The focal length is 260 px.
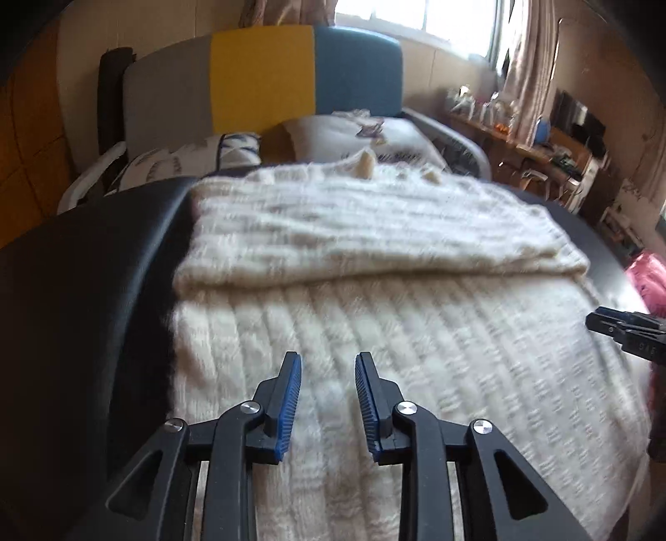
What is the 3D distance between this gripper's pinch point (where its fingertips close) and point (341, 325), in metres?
0.023

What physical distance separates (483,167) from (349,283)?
72.1 centimetres

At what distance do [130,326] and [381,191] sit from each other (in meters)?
0.249

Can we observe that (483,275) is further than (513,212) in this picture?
No

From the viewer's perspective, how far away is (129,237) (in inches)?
8.80

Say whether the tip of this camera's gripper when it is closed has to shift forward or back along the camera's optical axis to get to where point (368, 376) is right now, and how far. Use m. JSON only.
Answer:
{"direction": "back", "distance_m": 0.029}

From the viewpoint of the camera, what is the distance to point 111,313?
0.160m

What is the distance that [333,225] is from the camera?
0.182 m

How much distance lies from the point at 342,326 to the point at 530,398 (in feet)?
0.444

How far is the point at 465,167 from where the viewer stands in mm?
662

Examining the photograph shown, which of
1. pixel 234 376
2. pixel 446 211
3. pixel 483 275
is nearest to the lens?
pixel 234 376

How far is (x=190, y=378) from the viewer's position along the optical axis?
0.370ft

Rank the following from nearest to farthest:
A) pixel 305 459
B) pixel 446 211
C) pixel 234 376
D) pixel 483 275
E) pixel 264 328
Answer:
1. pixel 305 459
2. pixel 234 376
3. pixel 264 328
4. pixel 483 275
5. pixel 446 211

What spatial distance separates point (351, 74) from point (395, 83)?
0.640 feet

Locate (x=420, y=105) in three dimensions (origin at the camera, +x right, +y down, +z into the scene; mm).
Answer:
(497, -997, 1040)

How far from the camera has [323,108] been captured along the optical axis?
2.538 ft

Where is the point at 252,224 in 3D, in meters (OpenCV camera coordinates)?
(-0.056, -0.050, 0.181)

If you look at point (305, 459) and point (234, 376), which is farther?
point (234, 376)

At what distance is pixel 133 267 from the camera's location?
19.5 centimetres

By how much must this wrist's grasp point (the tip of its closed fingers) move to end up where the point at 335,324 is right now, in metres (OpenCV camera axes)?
(0.005, -0.015, 0.016)

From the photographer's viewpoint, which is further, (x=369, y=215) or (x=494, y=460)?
(x=369, y=215)

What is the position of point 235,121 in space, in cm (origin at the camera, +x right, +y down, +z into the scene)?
(-32.9, -60.5, 72.6)

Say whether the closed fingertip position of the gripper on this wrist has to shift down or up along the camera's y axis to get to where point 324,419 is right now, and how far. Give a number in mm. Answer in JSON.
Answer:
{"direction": "down", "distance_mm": 26}

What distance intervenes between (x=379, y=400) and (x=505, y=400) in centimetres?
9.6

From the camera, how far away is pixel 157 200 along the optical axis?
0.900ft

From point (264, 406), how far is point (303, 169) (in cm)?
26.5

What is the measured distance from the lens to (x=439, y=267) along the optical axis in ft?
0.572
